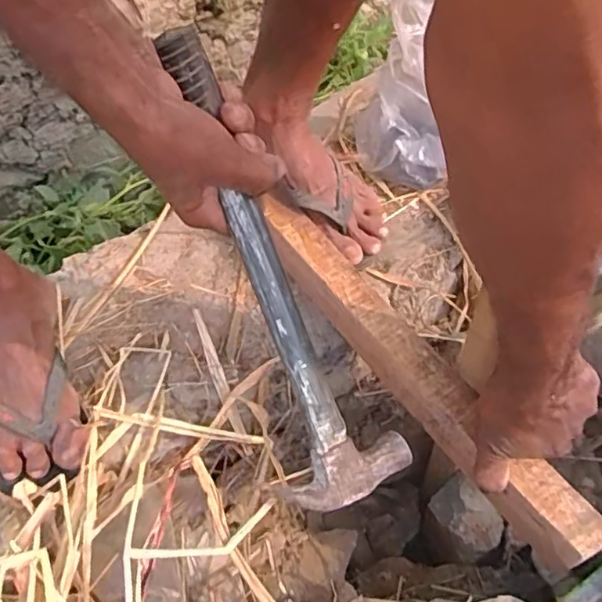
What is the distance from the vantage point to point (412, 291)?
0.663 metres

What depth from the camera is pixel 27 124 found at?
4.107 feet

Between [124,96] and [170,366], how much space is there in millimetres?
322

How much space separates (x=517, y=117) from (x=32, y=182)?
4.360 ft

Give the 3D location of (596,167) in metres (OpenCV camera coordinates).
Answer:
(0.116, -0.053, 0.232)

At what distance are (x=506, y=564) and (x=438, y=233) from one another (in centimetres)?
36.1

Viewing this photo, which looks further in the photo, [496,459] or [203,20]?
[203,20]

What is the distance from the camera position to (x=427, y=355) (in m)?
0.541

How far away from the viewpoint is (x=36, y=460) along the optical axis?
1.765ft

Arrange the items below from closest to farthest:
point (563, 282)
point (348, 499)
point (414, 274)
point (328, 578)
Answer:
point (563, 282), point (348, 499), point (328, 578), point (414, 274)

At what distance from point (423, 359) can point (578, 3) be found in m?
0.390

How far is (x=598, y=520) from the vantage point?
0.454m

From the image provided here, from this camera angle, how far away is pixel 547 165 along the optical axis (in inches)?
9.32

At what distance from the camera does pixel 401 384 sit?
556 mm

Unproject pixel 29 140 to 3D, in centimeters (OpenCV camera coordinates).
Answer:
(-58.4, -34.5, 127.4)

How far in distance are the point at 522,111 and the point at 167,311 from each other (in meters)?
0.509

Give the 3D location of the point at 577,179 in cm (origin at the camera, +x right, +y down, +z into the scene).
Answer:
(11.2, -4.9, 23.8)

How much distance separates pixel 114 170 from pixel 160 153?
3.827ft

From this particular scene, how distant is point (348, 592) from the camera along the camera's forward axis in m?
0.593

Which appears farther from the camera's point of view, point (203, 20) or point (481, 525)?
point (203, 20)

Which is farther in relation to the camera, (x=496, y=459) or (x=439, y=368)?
(x=439, y=368)

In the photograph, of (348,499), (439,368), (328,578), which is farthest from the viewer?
(328,578)

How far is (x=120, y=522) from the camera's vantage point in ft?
1.638
